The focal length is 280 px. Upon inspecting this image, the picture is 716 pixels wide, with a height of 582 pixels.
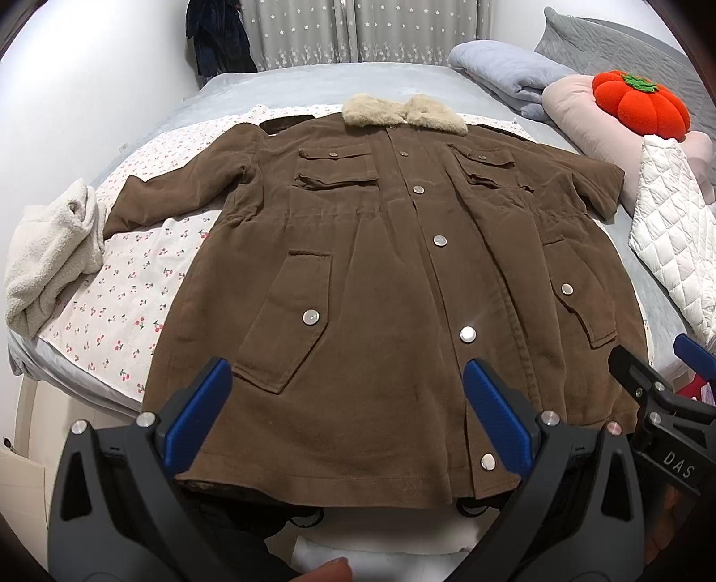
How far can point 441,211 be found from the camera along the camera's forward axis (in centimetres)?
28.4

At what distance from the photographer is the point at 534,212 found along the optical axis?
0.916 feet

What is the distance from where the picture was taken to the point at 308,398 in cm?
18.5

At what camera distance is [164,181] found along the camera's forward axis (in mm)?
385

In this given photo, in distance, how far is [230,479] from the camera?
0.13 meters

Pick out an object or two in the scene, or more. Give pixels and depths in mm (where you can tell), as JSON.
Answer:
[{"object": "large brown coat", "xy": [380, 269], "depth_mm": 243}, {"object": "cherry-print sheet", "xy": [121, 285], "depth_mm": 278}, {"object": "beige fur collar", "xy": [402, 114], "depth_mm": 432}, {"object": "cream fleece garment", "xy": [49, 263]}]

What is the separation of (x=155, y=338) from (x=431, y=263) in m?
0.29

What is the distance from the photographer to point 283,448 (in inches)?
6.42

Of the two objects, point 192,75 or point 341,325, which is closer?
point 341,325

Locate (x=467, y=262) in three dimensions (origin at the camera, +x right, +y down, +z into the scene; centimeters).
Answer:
(11.2, -2.2, 23.8)

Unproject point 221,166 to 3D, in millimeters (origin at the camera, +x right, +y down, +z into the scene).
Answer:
(-184, -176, 348)

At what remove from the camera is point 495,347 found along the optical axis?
189mm

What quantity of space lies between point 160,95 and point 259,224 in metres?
2.10

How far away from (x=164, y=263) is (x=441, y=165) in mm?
389

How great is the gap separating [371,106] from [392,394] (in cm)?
48.2

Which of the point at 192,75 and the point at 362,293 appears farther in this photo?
the point at 192,75

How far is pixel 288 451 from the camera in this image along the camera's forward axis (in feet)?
0.53

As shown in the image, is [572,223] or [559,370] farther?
[572,223]
